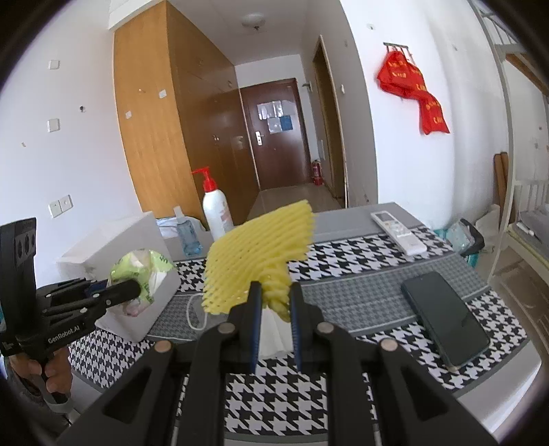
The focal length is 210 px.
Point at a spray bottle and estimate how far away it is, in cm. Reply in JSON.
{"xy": [214, 203], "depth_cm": 41.5}
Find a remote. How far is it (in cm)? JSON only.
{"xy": [412, 246], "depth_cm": 32.4}
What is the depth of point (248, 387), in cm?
18.8
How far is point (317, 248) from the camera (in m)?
0.42
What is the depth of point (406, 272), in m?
0.30
